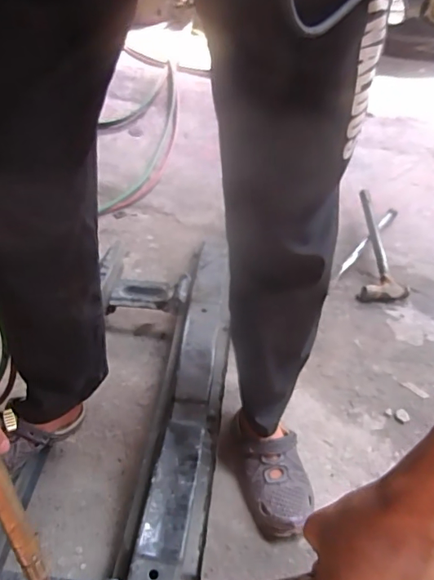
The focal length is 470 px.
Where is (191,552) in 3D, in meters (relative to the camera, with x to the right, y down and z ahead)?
(-0.037, 0.389, 0.635)

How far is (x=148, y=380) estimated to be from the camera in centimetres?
98.5

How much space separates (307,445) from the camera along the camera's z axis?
2.846ft

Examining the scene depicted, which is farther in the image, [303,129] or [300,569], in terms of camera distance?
[300,569]

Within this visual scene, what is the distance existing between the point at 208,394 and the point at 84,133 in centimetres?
47.6

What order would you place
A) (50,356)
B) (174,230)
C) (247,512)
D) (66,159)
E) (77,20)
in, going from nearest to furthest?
(77,20)
(66,159)
(50,356)
(247,512)
(174,230)

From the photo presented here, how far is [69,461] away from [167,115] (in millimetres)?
1332

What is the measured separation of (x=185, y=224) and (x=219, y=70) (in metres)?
0.899

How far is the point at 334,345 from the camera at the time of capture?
1.092 metres

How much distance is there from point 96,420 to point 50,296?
398mm

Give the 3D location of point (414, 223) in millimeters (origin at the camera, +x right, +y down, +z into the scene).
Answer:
(551, -169, 1419)

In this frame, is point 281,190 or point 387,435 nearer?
point 281,190

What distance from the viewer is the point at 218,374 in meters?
0.881

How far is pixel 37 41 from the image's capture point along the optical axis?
46.6 centimetres

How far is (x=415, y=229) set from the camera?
4.602 ft

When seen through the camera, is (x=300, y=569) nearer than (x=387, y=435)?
Yes

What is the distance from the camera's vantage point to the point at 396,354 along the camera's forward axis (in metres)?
1.094

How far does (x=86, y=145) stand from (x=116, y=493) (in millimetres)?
558

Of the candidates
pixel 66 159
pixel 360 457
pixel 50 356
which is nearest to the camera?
pixel 66 159

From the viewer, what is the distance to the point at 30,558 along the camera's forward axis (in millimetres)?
450

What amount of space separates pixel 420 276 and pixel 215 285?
548mm

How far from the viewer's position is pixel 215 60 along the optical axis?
548mm

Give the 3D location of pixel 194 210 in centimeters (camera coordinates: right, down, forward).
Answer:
(-7.3, -22.6, 149.3)
